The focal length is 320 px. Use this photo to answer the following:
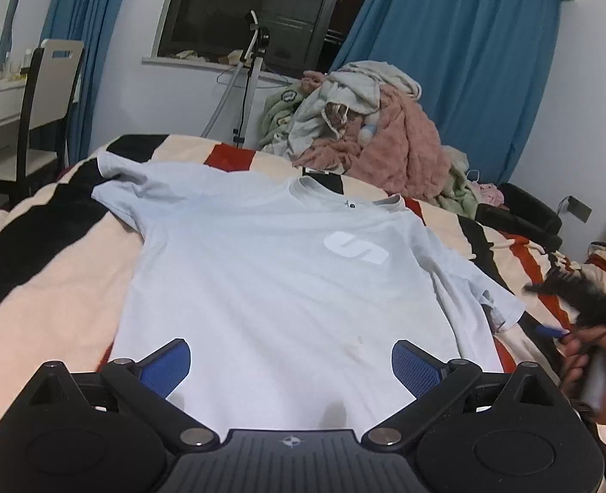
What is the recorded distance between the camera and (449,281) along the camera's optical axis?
0.438 m

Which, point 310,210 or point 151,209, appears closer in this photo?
point 151,209

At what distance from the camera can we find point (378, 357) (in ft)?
0.927

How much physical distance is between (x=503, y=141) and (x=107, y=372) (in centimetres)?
234.0

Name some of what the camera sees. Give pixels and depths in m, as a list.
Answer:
- chair [48,112]: 0.858 m
- pale blue shirt [280,276]: 0.354 m

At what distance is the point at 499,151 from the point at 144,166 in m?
2.164

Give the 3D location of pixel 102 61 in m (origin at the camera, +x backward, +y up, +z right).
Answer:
(-1.291, 1.053, -1.094)

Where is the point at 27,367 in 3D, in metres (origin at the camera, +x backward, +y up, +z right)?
(-0.152, -0.084, -0.198)

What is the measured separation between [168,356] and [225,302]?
0.184 meters

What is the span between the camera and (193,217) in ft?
1.290

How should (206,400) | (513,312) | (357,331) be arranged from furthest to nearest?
(513,312), (357,331), (206,400)

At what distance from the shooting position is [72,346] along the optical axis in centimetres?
18.7

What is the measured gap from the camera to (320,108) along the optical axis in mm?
1210

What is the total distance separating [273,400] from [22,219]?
1.072 ft

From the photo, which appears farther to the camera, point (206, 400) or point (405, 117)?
point (405, 117)

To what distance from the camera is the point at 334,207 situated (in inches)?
22.52

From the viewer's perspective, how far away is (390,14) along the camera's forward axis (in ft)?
4.413

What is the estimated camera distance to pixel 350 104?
3.925 feet
